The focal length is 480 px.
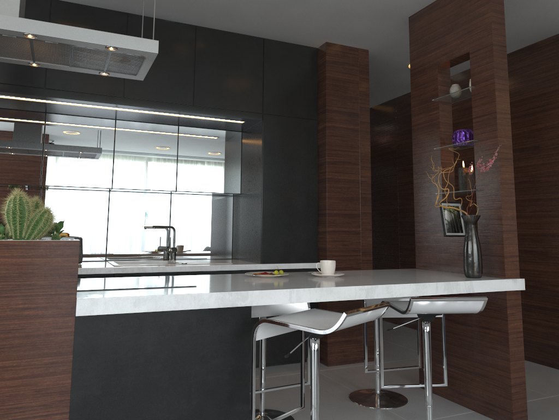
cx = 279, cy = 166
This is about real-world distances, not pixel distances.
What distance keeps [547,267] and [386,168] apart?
2235mm

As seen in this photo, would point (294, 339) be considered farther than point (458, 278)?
Yes

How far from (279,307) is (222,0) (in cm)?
205

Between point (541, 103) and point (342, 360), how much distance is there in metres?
2.57

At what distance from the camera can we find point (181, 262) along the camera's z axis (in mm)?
3562

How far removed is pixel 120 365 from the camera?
1.93 m

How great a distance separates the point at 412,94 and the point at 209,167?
175 centimetres

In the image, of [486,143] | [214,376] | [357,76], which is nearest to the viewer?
[214,376]

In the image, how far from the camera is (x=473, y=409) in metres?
2.75

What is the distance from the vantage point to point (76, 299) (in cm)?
171

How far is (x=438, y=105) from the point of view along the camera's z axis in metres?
3.16

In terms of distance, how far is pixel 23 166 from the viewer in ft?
11.5

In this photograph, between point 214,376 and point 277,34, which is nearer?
point 214,376

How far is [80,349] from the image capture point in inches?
73.9

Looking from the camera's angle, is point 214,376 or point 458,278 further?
point 458,278

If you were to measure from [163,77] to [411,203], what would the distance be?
3.04m

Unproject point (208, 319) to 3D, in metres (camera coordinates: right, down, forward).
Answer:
(-0.31, 0.66, 2.10)

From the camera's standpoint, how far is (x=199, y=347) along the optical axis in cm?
206

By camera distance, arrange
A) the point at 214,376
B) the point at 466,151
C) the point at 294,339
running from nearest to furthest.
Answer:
the point at 214,376 → the point at 294,339 → the point at 466,151

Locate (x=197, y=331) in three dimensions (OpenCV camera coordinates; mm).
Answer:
(-353, 704, 2070)

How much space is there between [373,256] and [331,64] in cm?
275

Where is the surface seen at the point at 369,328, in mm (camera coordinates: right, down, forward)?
(715, 1280, 3814)

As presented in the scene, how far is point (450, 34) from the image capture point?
10.2 ft
